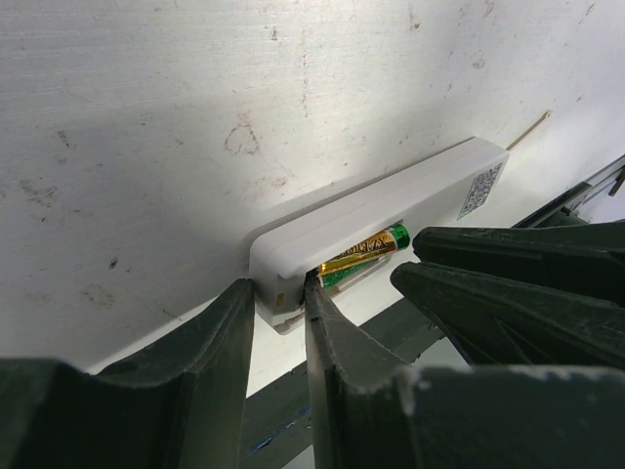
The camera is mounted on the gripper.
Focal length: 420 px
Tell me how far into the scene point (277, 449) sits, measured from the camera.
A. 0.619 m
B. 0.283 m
B
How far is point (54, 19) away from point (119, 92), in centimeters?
1.8 cm.
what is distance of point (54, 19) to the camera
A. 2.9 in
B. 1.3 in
A
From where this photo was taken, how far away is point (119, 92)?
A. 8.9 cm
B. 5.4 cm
A
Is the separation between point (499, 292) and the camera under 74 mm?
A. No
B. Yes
A
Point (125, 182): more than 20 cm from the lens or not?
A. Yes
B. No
B
